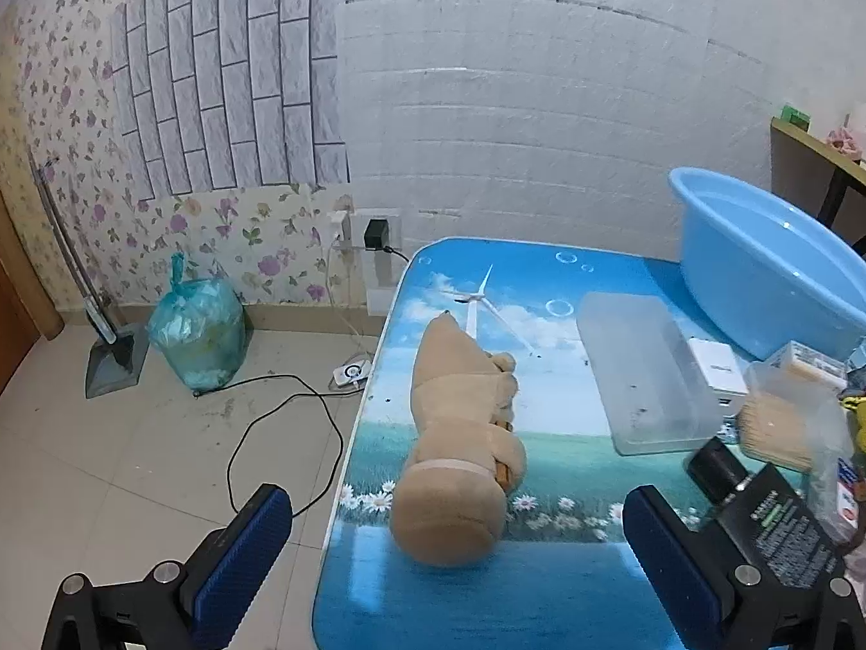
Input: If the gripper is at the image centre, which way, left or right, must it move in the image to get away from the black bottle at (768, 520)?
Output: Left.
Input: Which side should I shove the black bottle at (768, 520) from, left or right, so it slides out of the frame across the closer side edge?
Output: Left.
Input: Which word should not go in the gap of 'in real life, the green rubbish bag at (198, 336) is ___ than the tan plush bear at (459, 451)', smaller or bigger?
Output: Smaller.
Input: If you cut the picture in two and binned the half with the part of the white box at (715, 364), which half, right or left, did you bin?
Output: Right.
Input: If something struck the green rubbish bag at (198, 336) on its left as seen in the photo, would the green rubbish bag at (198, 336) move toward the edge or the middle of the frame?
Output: The middle.
